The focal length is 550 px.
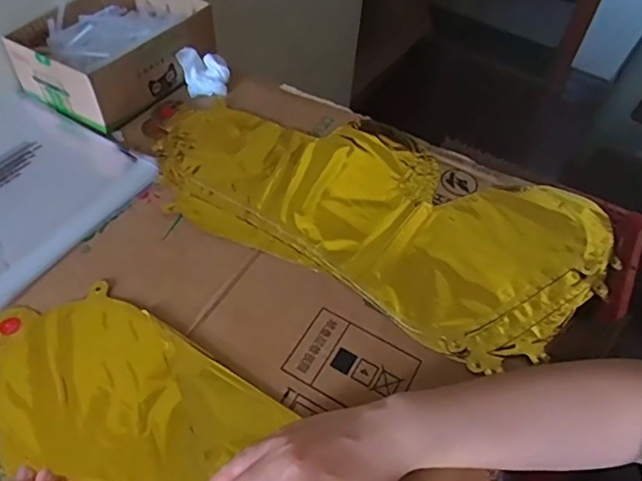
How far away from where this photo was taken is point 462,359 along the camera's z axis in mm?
439

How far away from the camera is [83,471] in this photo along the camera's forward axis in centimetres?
35.8

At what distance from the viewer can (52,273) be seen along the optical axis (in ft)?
1.513

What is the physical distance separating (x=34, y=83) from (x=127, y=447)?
41.7cm

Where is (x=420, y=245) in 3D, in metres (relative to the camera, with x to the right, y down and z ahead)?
(0.092, 0.005, 0.510)

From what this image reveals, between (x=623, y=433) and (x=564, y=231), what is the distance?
0.213 m

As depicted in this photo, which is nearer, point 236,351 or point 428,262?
point 236,351

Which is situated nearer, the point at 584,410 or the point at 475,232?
the point at 584,410

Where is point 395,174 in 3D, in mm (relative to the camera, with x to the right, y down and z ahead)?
(76, -68, 566)

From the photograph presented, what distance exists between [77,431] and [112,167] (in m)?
0.263

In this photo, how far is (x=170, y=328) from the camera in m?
0.429

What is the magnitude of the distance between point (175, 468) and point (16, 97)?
1.503 feet

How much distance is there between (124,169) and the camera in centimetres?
53.8

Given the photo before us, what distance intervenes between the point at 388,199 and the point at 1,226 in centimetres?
35.4

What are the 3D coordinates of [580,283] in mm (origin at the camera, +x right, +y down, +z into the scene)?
(239, 39, 506)

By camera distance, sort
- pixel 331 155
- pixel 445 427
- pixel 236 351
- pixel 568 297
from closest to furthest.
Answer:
pixel 445 427
pixel 236 351
pixel 568 297
pixel 331 155

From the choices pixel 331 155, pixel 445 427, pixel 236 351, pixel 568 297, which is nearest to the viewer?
pixel 445 427

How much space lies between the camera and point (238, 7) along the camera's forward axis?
1.256m

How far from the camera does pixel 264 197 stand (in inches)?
21.05

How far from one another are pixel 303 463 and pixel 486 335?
203mm

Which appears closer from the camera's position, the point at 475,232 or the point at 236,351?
the point at 236,351

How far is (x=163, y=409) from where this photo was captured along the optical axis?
388 millimetres

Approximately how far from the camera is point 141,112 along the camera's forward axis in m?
0.596
